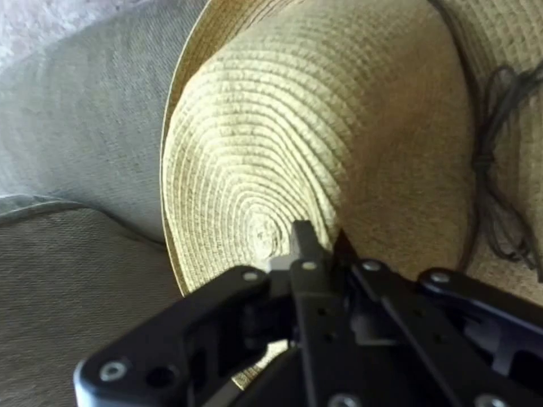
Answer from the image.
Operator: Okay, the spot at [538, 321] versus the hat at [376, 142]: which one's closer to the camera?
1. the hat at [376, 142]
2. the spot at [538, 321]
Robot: 2
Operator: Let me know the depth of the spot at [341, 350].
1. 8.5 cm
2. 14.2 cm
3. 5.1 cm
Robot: 1
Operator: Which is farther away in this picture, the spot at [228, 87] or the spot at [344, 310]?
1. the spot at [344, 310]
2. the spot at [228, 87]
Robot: 2
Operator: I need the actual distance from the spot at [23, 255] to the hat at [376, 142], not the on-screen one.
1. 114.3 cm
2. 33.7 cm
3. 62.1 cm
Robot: 2
